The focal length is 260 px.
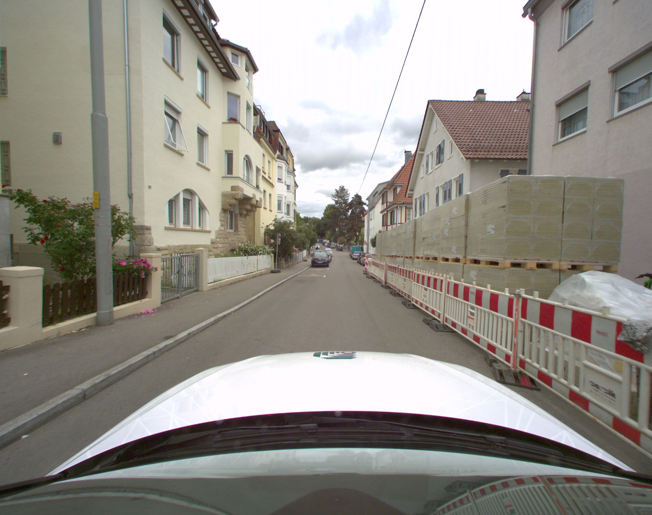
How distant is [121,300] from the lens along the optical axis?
19.1ft

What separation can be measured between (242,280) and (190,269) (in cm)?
429

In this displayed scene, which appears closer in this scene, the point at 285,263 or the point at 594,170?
the point at 594,170

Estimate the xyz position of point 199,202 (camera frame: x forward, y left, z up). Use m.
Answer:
(12.82, 6.13, 2.66)

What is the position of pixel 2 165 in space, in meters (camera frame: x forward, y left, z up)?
(5.27, 6.39, 1.80)

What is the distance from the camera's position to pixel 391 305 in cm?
759

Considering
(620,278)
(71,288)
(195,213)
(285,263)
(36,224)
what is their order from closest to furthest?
1. (620,278)
2. (71,288)
3. (36,224)
4. (195,213)
5. (285,263)

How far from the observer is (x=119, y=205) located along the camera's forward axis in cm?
907

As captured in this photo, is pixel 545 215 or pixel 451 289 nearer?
pixel 545 215

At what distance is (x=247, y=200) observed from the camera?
17.4 m

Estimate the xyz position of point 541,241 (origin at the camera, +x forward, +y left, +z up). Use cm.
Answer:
(379, -317, 23)

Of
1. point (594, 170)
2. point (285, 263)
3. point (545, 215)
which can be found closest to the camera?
point (545, 215)

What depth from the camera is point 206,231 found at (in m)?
13.3

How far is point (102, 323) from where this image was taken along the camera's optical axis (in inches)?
199

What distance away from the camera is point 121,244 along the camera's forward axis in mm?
9136

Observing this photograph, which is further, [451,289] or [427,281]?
[427,281]

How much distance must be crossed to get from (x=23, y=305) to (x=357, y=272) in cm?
1697

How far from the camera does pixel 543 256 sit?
12.5 ft

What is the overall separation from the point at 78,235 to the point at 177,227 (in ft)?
18.0

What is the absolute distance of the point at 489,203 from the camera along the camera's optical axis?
4.23 m

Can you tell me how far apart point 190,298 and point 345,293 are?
203 inches

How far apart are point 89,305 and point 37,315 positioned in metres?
0.92

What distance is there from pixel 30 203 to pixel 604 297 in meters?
10.2
